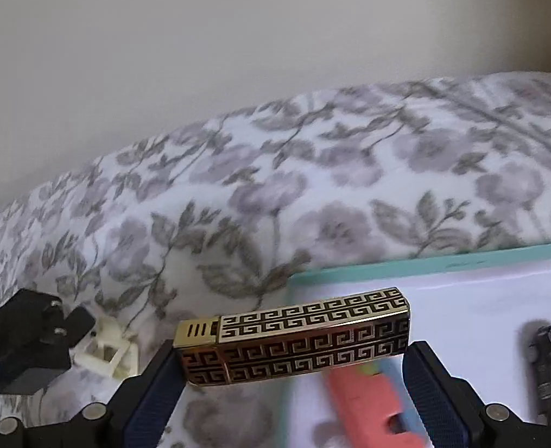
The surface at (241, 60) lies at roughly 0.36 m from the camera.
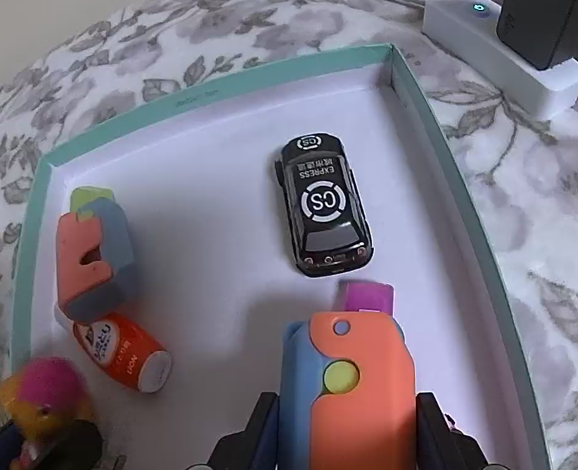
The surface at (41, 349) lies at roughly 0.18 m from the camera.
